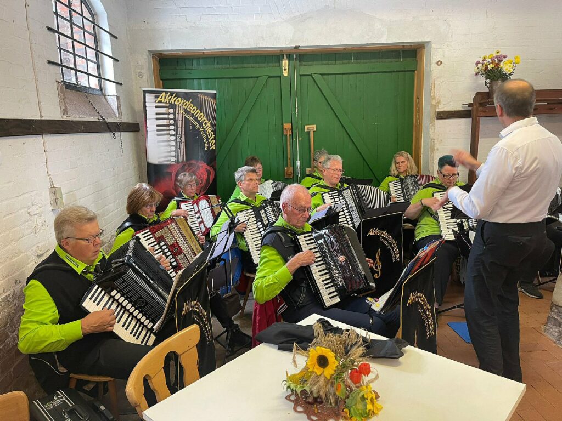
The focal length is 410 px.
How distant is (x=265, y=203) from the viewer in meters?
3.56

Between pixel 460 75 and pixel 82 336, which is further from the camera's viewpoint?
pixel 460 75

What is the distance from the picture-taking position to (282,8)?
4.64 metres

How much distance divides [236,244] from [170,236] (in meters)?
0.68

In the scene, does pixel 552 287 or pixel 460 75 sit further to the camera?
pixel 460 75

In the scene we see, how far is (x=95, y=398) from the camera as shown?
2154mm

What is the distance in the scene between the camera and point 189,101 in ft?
14.5

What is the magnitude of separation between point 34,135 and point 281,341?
2.03m

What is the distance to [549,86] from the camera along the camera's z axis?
490 centimetres

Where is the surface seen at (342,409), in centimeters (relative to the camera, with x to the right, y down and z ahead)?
(19, 61, 125)

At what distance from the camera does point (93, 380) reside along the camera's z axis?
80.7 inches

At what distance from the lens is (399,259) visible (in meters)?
3.54

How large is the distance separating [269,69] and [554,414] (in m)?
4.28

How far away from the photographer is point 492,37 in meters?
4.79

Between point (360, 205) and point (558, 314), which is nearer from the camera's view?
point (558, 314)

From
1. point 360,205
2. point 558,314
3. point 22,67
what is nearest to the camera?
point 22,67

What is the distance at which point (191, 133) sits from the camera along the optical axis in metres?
4.44

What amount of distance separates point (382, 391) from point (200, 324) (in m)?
1.18

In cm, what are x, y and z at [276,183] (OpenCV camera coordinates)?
(-5, -31, 486)

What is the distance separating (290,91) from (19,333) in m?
4.03

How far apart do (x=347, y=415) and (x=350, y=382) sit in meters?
0.10

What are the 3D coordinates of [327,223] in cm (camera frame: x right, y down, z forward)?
(33, 10, 293)

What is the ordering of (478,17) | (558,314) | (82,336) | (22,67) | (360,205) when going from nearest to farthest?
1. (82,336)
2. (22,67)
3. (558,314)
4. (360,205)
5. (478,17)
